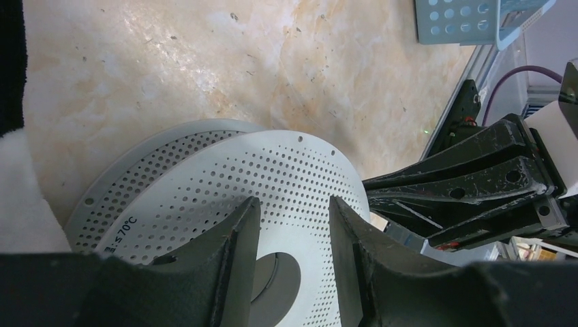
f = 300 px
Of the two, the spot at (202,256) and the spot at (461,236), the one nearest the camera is the spot at (202,256).
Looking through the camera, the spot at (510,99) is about 0.58 m away.
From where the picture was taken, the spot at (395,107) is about 0.34 m away.
